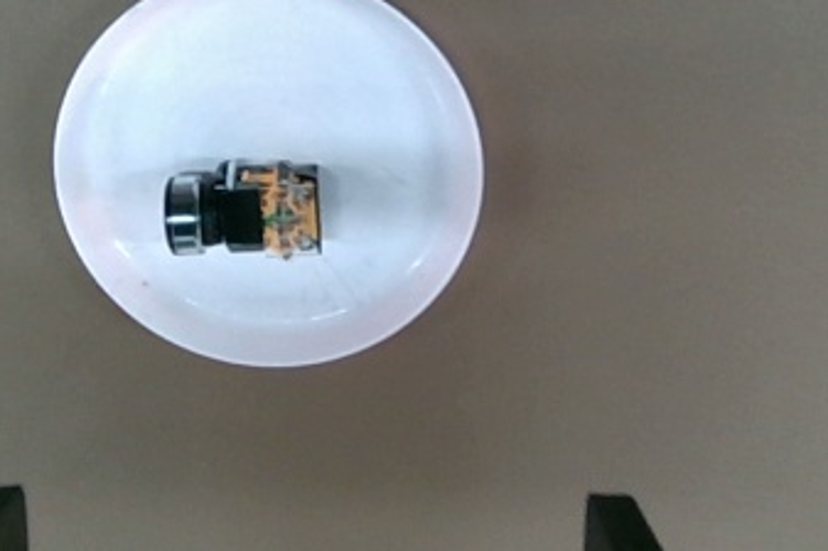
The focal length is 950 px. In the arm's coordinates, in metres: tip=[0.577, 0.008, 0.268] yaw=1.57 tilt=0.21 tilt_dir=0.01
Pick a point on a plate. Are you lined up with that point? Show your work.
Plate: at (372, 94)
Going straight down, the gripper lands at: (343, 108)
Error right in the image ≈ 0.013 m
Error up in the image ≈ 0.006 m
Image right, in the arm's axes = (cos(yaw), sin(yaw)) = (cos(1.57), sin(1.57)) = (0.001, 1.000)
Image up, in the arm's axes = (-sin(yaw), cos(yaw)) = (-1.000, 0.001)
Move = error right × image right + error up × image up = 0.013 × (0.001, 1.000) + 0.006 × (-1.000, 0.001) = (-0.006, 0.013) m
Goal = tip + move = (0.577, 0.008) + (-0.006, 0.013) = (0.571, 0.021) m
Length of the move = √((-0.006)² + 0.013²) = 0.014 m
Lined up (within 0.02 m)? 0.014 < 0.02, so yes
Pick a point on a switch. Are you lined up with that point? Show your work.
Switch: at (246, 212)
Going straight down, the gripper lands at: (343, 108)
Error right in the image ≈ -0.041 m
Error up in the image ≈ -0.037 m
Image right, in the arm's axes = (cos(yaw), sin(yaw)) = (cos(1.57), sin(1.57)) = (0.001, 1.000)
Image up, in the arm's axes = (-sin(yaw), cos(yaw)) = (-1.000, 0.001)
Move = error right × image right + error up × image up = -0.041 × (0.001, 1.000) + (-0.037) × (-1.000, 0.001) = (0.037, -0.041) m
Goal = tip + move = (0.577, 0.008) + (0.037, -0.041) = (0.614, -0.033) m
Length of the move = √(0.037² + (-0.041)²) = 0.055 m
Lined up (within 0.02 m)? 0.055 ≥ 0.02, so no
